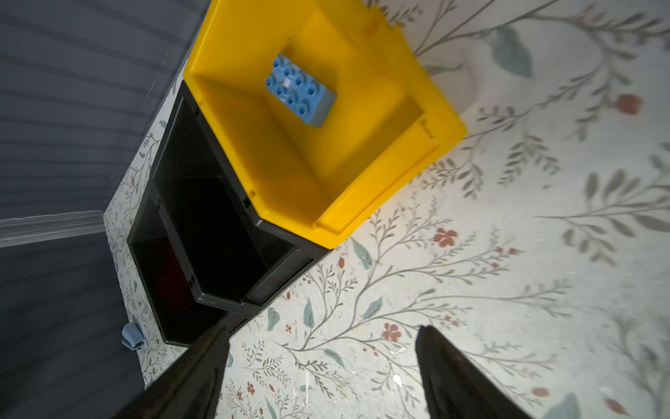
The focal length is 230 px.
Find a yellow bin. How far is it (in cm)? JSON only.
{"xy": [317, 176], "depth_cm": 22.3}
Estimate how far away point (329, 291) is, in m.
0.234
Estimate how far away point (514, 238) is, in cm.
14.8
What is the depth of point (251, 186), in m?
0.164
